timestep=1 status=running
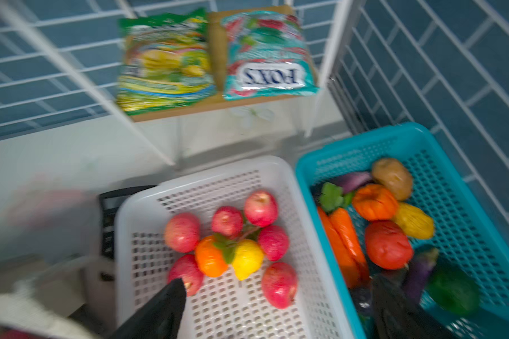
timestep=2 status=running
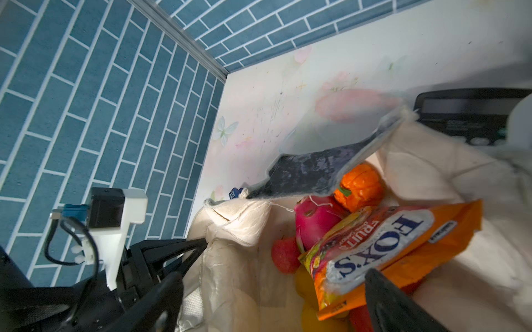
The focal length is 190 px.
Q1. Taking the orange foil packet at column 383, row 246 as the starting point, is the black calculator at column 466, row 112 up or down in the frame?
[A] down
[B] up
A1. [B] up

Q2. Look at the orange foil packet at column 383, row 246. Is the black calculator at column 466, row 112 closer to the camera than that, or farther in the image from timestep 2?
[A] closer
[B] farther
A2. [B] farther

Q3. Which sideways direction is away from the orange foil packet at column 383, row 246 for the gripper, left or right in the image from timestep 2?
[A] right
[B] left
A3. [B] left

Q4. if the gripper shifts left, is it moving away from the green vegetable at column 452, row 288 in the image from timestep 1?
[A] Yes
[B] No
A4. [A] Yes

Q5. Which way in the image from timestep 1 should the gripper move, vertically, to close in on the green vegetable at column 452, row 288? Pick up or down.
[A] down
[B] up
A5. [A] down

